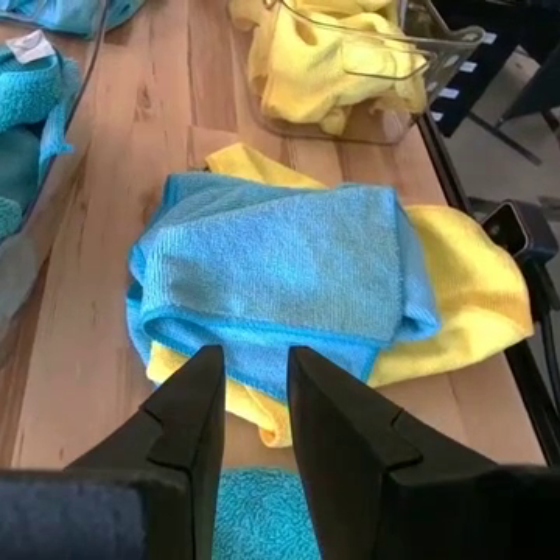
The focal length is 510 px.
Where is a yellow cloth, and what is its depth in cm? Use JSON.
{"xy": [330, 61], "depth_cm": 37.4}
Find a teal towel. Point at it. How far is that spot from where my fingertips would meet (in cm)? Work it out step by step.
Where the fingertips would meet: pixel (262, 372), depth ≈ 11.0 cm
Teal towel: pixel (276, 269), depth ≈ 28.4 cm
Forward = object depth − fingertip depth = 28.4 − 11.0 = 17.4 cm
Right of the fingertips ≈ 2.4 cm
Down from the fingertips ≈ -2.7 cm
Total distance = √(forward² + right² + down²) = √(17.4² + 2.4² + (-2.7)²) = 17.8 cm
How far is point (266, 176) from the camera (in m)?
0.358
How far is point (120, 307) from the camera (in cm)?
31.4
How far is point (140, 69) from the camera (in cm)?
45.6
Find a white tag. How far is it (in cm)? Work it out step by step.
Location: (30, 45)
Opposite edges: (13, 53), (48, 41)
Size in the image = √((48 − 13)² + (53 − 41)²) = 37 px
Physical size ≈ 2.0 cm
Depth = focal length × physical size / size in the image = 510 × 2.0 / 37 = 27.6 cm
